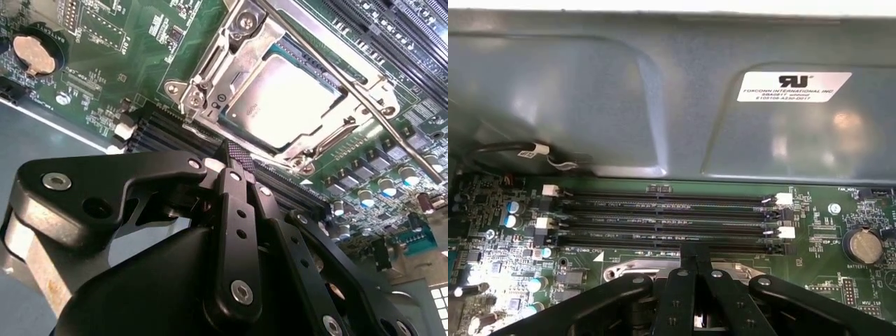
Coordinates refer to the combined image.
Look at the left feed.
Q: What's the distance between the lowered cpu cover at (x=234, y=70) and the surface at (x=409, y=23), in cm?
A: 6.9 cm
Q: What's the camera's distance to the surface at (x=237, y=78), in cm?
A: 12.7 cm
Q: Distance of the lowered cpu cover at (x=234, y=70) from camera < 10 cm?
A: no
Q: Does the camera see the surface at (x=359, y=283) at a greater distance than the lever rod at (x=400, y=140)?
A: no
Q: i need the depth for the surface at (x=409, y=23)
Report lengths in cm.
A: 10.5 cm
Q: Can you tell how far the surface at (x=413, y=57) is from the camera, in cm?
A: 11.3 cm
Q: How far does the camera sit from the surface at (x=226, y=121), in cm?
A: 14.7 cm
